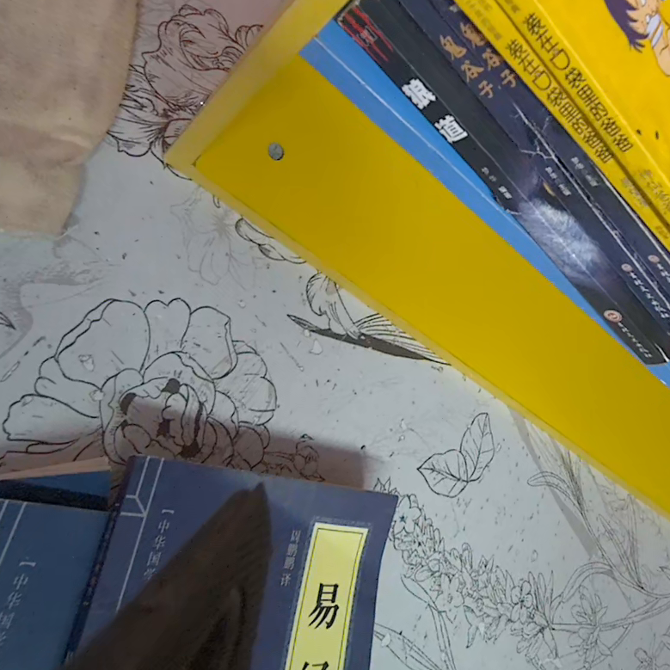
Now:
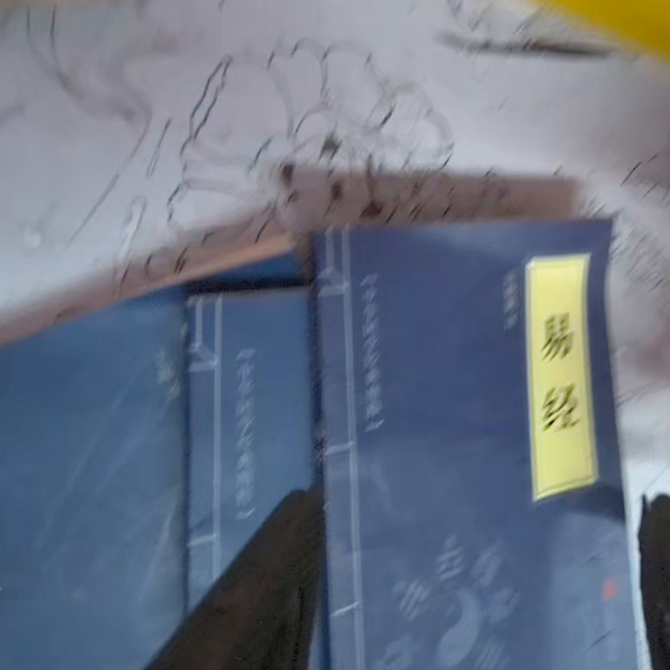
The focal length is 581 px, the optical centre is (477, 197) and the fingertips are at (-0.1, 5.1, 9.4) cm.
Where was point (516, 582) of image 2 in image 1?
out of view
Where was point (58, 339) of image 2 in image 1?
out of view
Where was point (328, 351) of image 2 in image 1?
[108, 574]
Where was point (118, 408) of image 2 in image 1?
out of view
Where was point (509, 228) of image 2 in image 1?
[306, 489]
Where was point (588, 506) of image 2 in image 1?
out of view
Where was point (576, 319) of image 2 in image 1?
[345, 592]
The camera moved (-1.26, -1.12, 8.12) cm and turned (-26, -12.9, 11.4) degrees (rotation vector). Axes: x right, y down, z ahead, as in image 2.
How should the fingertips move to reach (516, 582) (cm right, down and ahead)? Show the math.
Same point in image 1: out of view, so can't triangulate
Depth ≈ 22.7 cm
Right of the camera ≈ 1.5 cm
Down from the camera ≈ 14.1 cm
From the fingertips = (right, down, depth) - fingertips = (1.5, 14.1, 22.7) - (-0.1, 5.1, 9.4) = (1.6, 9.0, 13.3) cm
Between the fingers? no
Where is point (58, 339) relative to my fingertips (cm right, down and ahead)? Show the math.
Same point in image 1: out of view, so can't triangulate
Depth ≈ 17.7 cm
Right of the camera ≈ -12.8 cm
Down from the camera ≈ 4.1 cm
From the fingertips = (right, down, depth) - fingertips = (-12.8, 4.1, 17.7) - (-0.1, 5.1, 9.4) = (-12.7, -1.0, 8.3) cm
Between the fingers? no
